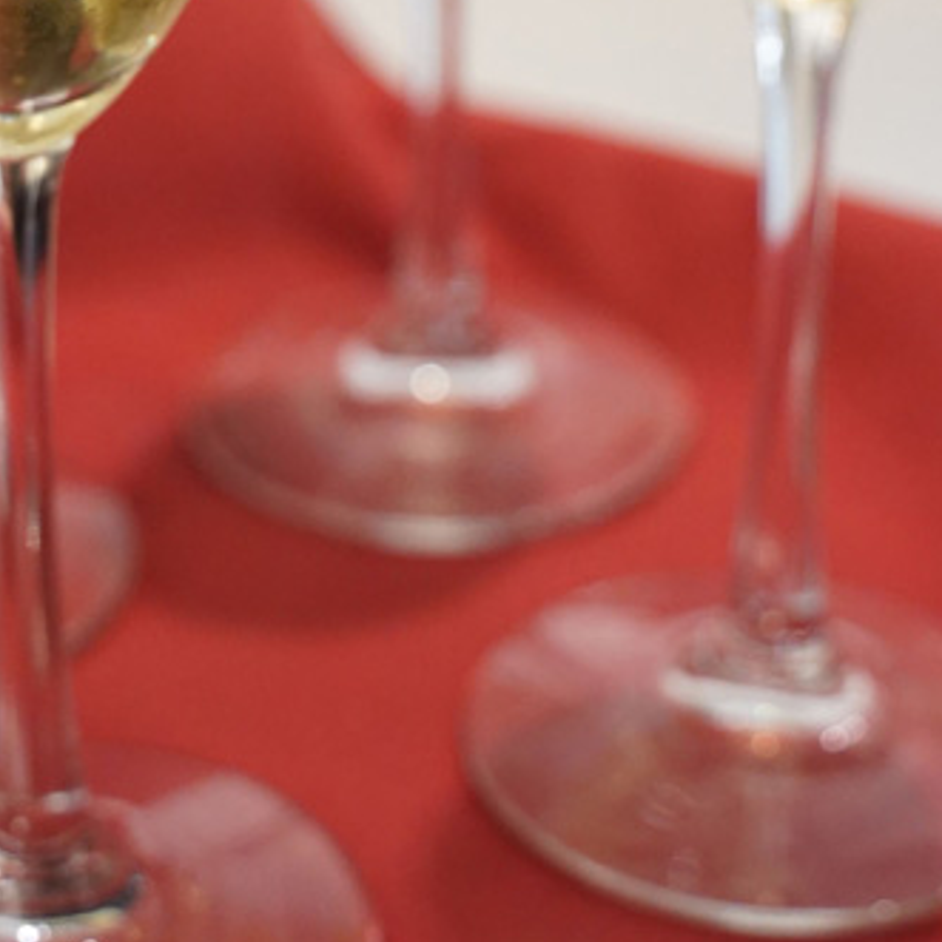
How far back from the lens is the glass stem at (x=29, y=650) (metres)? roughly 0.472 metres
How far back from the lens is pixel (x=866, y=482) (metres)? roughly 0.572 metres
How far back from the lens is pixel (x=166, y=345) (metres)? roughly 0.612 metres
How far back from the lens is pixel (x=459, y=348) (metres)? roughly 0.610 metres
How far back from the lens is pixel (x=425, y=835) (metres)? roughly 0.492 metres
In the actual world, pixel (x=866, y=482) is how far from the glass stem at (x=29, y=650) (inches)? roughly 5.6 inches
